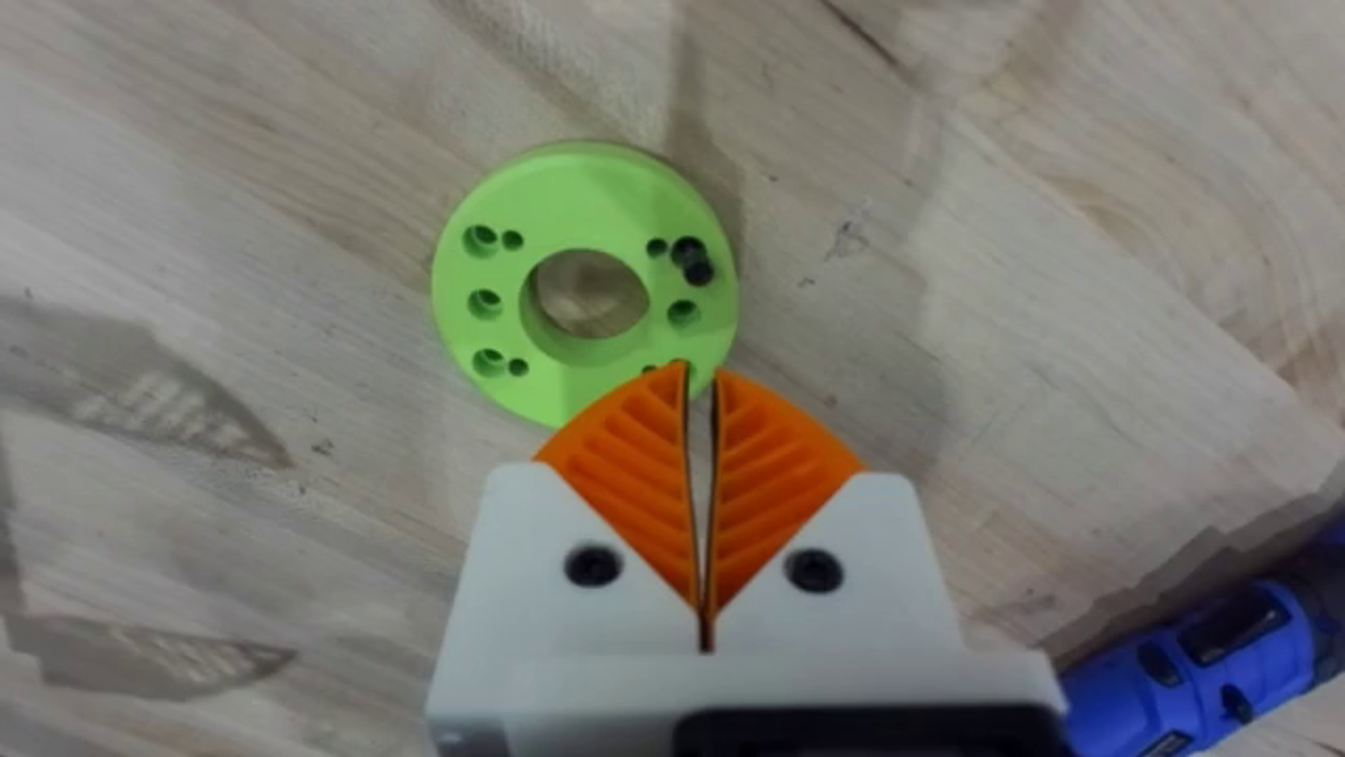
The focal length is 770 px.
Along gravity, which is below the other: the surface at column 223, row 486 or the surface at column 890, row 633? the surface at column 223, row 486
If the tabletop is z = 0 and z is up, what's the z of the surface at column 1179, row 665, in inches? about 1.1 inches
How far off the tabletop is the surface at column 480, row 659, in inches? about 6.2 inches
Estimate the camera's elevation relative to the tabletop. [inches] about 8.8 inches
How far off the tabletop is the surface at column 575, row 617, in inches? about 5.9 inches
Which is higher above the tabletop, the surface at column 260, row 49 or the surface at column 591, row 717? the surface at column 591, row 717
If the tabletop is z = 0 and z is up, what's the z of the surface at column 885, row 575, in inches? about 5.8 inches
